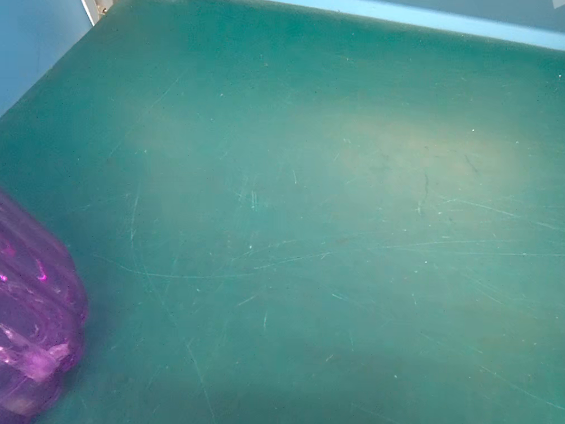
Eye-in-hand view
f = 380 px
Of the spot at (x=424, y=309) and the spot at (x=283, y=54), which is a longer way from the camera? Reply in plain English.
The spot at (x=283, y=54) is further.

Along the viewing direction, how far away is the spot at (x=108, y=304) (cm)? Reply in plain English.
Estimated at 18.5 centimeters.

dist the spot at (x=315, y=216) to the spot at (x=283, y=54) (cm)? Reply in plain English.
The distance is about 15.6 centimeters.

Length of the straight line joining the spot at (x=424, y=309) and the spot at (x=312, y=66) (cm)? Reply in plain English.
That's roughly 20.3 centimeters.

